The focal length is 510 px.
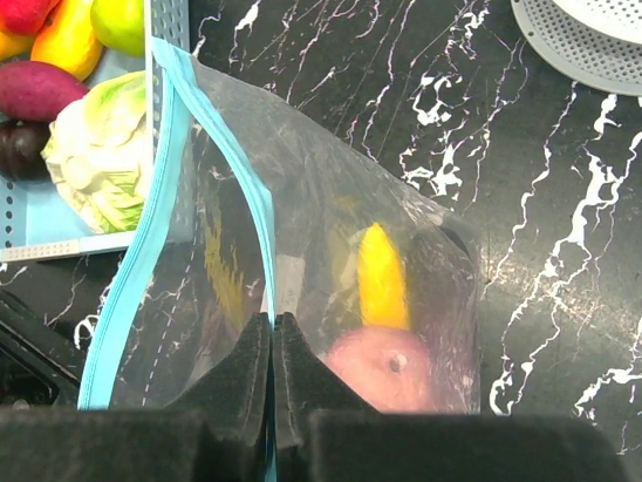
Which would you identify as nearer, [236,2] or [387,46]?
[387,46]

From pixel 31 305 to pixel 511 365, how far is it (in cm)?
43.6

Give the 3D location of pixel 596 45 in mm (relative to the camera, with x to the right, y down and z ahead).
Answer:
(191, -136, 372)

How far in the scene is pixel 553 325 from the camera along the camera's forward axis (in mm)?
361

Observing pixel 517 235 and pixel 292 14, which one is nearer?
pixel 517 235

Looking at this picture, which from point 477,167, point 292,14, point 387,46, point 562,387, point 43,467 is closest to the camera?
point 43,467

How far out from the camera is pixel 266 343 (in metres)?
0.117

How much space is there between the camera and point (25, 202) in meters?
0.491

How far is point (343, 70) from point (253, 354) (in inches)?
14.38

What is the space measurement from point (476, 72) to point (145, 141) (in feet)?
0.850

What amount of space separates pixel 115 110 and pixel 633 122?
373 mm

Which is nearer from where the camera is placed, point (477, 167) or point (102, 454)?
point (102, 454)

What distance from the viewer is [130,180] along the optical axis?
1.271 feet

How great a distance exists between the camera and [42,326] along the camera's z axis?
47.0cm

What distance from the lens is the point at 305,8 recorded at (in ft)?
1.472

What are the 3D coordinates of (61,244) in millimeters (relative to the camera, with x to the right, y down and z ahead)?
(-200, 3, 375)

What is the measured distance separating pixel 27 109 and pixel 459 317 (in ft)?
1.320

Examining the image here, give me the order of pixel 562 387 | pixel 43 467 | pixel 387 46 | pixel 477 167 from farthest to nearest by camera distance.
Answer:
pixel 387 46
pixel 477 167
pixel 562 387
pixel 43 467

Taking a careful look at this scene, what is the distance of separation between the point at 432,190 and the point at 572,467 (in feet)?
1.224

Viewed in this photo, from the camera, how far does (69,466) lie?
30 millimetres

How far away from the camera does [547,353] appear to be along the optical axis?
0.359 m

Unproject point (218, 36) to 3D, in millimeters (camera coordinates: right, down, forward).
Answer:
(-95, -188, 468)

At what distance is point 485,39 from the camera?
0.404m
